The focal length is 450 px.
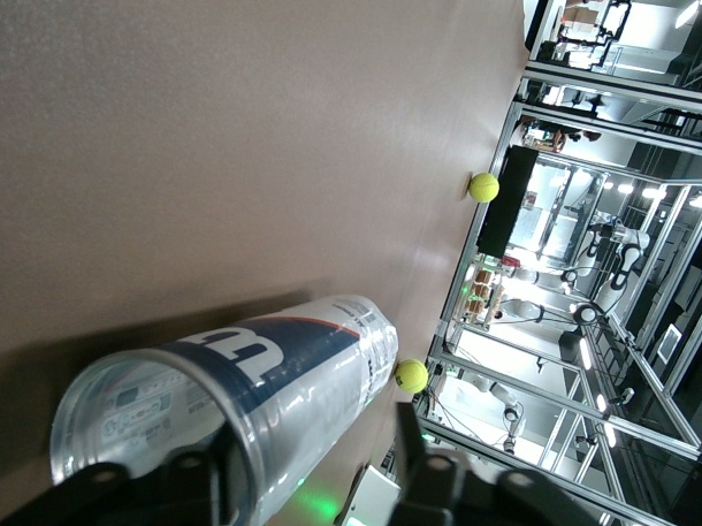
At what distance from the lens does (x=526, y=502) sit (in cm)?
9.7

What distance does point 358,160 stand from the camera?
0.321 meters

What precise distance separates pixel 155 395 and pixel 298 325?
0.067m

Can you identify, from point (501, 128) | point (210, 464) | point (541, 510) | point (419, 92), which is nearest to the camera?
point (541, 510)

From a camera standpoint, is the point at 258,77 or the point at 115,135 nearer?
the point at 115,135

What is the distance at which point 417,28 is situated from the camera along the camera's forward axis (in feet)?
1.146

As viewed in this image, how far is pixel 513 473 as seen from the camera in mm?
107

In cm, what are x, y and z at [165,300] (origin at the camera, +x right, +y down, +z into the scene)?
(-7.3, 1.5, 17.4)

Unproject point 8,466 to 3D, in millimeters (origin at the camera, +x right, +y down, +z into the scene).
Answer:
(-102, 61, 132)

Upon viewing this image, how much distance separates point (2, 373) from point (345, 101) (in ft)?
0.713

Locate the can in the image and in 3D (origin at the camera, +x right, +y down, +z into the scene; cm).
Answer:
[231,387], at (-3.6, 3.8, 13.5)

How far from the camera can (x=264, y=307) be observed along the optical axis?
257 millimetres

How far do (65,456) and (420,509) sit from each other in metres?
0.126

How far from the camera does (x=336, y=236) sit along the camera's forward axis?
33.1 cm

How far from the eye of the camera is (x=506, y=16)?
739mm

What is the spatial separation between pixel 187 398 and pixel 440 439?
4.999 ft

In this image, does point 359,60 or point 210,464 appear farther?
point 359,60

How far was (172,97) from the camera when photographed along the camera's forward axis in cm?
14.6
